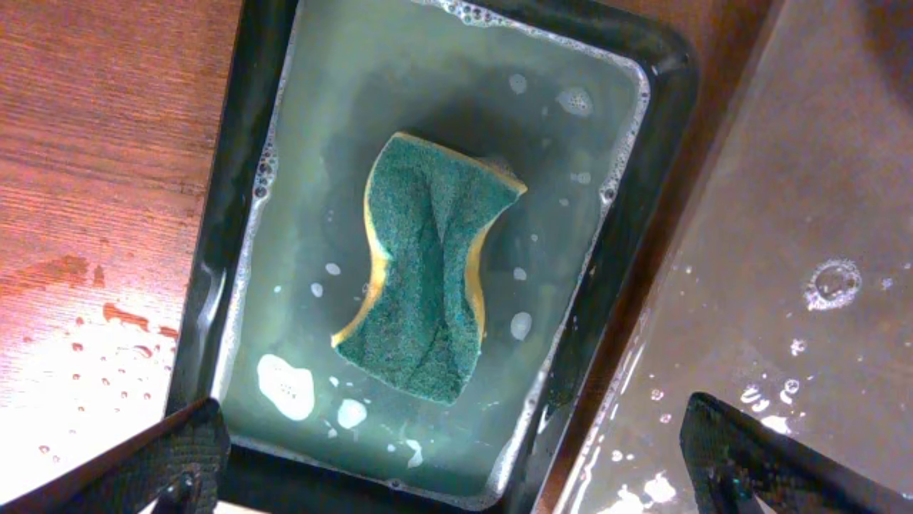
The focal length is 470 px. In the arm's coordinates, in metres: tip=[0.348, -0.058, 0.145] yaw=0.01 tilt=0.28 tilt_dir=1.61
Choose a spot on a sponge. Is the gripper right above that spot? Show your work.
Sponge: at (430, 264)
Where the gripper would land: (457, 284)
Error right in the image ≈ -0.013 m
Error up in the image ≈ 0.009 m
Image right, in the arm's axes = (cos(yaw), sin(yaw)) = (cos(0.01), sin(0.01)) = (1.000, 0.010)
Image up, in the arm's axes = (-sin(yaw), cos(yaw)) = (-0.010, 1.000)
Move = error right · image right + error up · image up = -0.013 · (1.000, 0.010) + 0.009 · (-0.010, 1.000) = (-0.013, 0.009) m
New position = tip + move = (0.348, -0.058) + (-0.013, 0.009) = (0.335, -0.049) m
Distance to move = √((-0.013)² + 0.009²) = 0.016 m
Lined up (within 0.02 m)? 0.016 < 0.02, so yes
